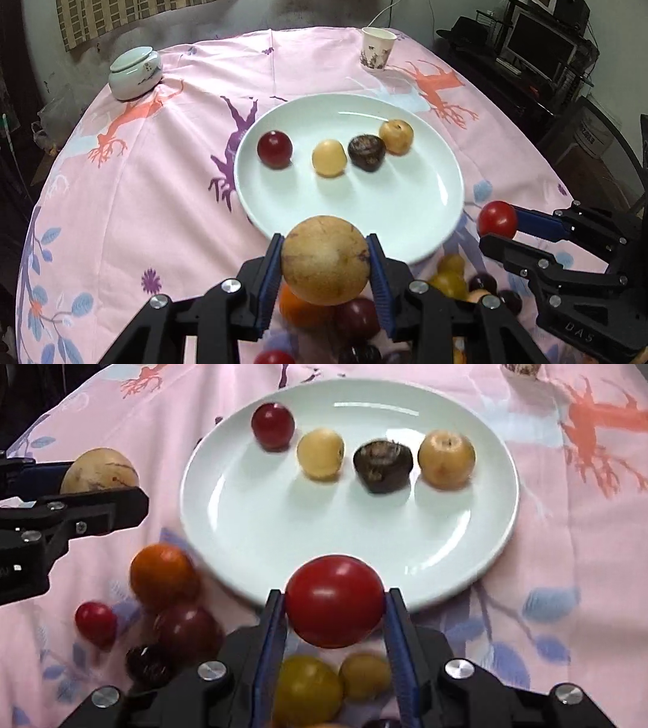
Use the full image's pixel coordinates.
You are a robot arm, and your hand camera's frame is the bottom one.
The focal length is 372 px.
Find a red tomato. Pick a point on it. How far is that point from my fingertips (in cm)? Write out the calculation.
Where the fingertips would meet: pixel (340, 609), depth ≈ 12.9 cm
Red tomato: pixel (336, 601), depth ≈ 11.1 cm
Ahead = object depth - fingertip depth = 11.1 - 12.9 = -1.8 cm
Right of the fingertips ≈ -0.1 cm
Down from the fingertips ≈ -0.8 cm
Straight-line distance = √(ahead² + right² + down²) = √((-1.8)² + (-0.1)² + (-0.8)²) = 2.0 cm
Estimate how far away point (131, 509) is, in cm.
14.3
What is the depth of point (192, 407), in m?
0.410
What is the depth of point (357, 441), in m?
0.329
